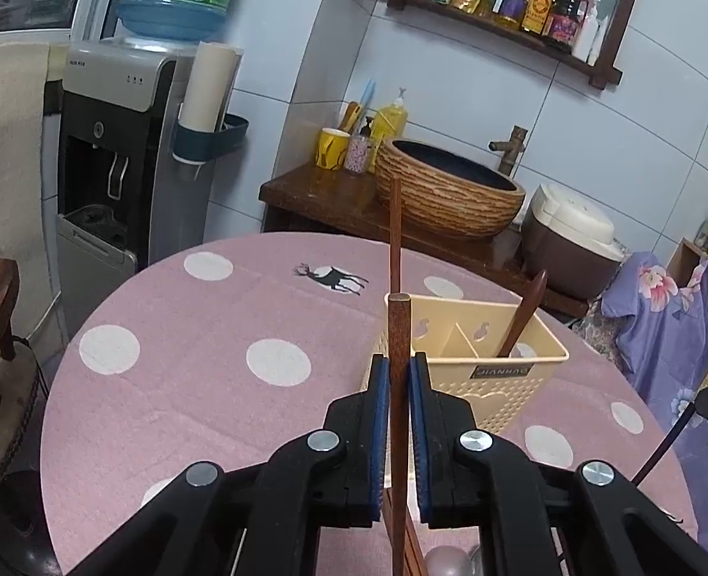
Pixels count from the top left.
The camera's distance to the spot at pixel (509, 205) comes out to 32.0 in.
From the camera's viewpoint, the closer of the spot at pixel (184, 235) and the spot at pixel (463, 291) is the spot at pixel (463, 291).
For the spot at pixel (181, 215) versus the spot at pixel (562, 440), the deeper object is the spot at pixel (181, 215).
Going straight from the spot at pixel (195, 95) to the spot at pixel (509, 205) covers 27.3 in.
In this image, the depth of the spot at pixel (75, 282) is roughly 32.7 in.
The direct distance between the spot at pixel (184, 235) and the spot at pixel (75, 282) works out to 13.0 in.
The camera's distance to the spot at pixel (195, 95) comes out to 24.5 in.
